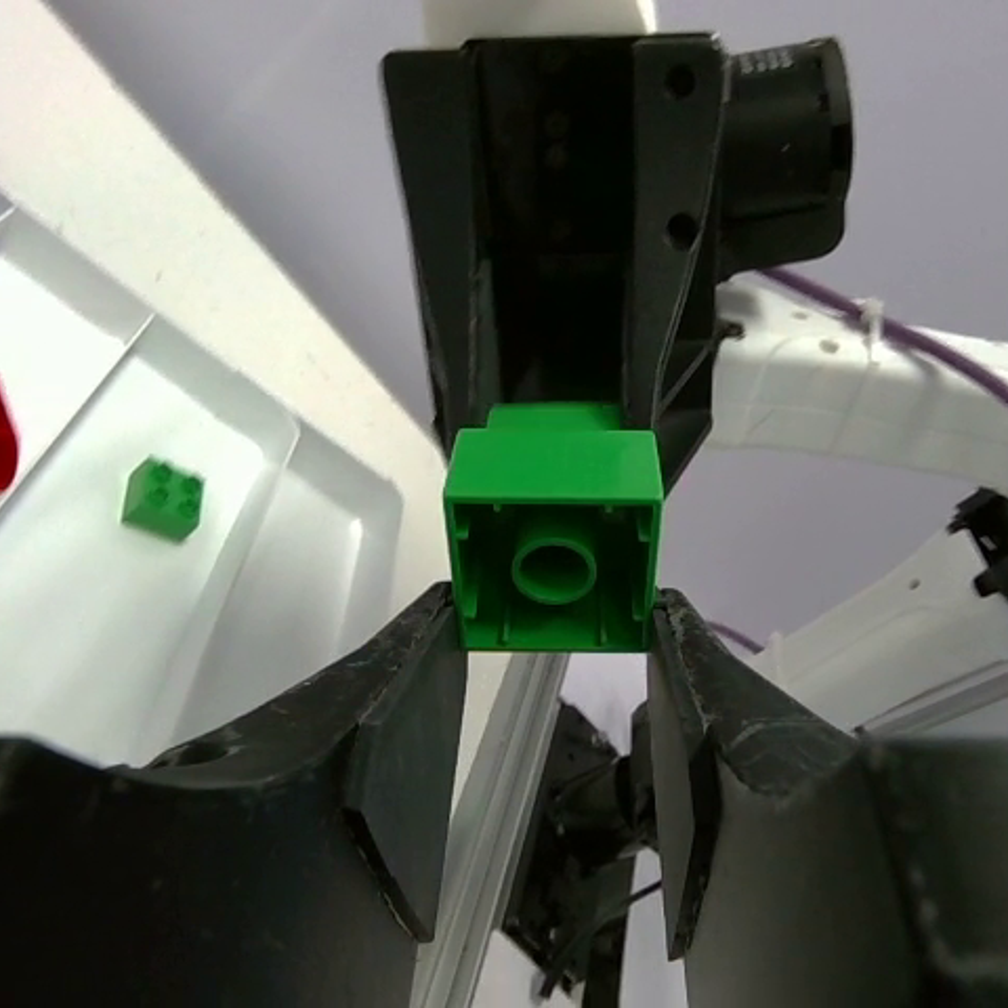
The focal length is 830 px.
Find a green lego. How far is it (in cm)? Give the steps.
Pixel: (553, 492)
Edges: (447, 526), (657, 528)
Apparent span = √((657 - 447)² + (528 - 526)²) = 210 px
True span ≈ 3.1 cm
Depth = focal length × true span / apparent span = 830 × 3.1 / 210 = 12.3 cm
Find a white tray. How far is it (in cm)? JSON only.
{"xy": [101, 639], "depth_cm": 37.6}
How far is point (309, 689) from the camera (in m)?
0.095
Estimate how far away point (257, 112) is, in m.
0.655
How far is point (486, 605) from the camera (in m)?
0.138
